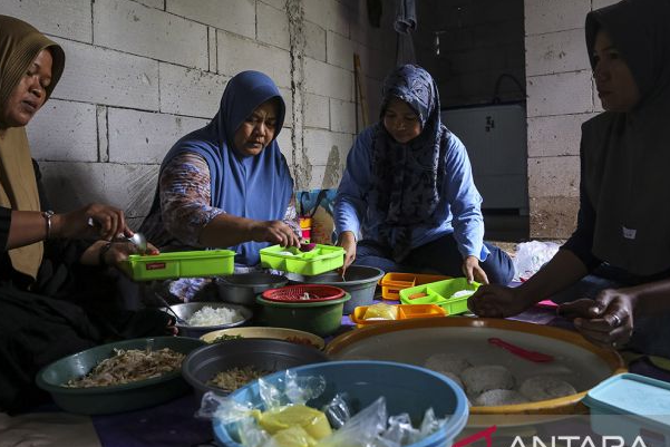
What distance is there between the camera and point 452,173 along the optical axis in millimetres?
2531

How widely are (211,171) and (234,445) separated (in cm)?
168

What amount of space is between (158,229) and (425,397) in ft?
5.46

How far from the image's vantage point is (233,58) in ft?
10.9

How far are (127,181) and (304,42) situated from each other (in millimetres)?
1970

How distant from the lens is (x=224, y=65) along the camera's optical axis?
10.6ft

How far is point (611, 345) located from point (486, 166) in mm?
4564

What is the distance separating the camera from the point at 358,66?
4.79m

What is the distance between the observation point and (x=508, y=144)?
5.38 meters

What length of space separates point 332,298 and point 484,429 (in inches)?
32.3

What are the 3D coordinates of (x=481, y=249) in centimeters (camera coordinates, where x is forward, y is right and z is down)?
(226, 61, 11)

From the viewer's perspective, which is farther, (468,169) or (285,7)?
(285,7)

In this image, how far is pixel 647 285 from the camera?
1260 mm

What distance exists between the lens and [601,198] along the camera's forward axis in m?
1.65

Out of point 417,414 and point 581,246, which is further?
point 581,246

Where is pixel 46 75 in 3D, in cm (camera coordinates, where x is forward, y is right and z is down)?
(172, -94, -48)

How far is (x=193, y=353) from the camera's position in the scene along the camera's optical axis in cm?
116

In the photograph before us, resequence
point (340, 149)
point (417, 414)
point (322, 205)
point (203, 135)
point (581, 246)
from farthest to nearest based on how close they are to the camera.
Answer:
point (340, 149)
point (322, 205)
point (203, 135)
point (581, 246)
point (417, 414)

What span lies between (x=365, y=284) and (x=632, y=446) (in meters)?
1.12

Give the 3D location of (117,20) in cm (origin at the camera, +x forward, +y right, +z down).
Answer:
(255, -105, -98)

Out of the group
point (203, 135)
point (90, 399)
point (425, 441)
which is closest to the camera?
point (425, 441)

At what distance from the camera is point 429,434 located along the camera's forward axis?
0.64 m

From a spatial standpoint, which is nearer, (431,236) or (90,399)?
(90,399)
